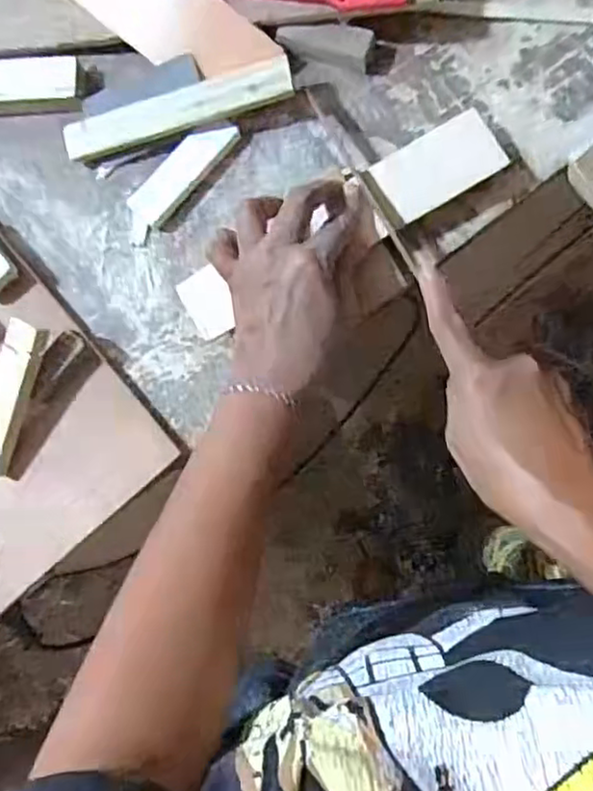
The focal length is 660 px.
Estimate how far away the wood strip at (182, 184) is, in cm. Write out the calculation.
Endpoints: (237, 126), (130, 240)
Real size: about 10.6 cm
Apparent size = sqrt((237 - 130)^2 + (240 - 126)^2) = 156 px
Distance = focal length * real size / apparent size = 660 * 10.6 / 156 = 44.8 cm
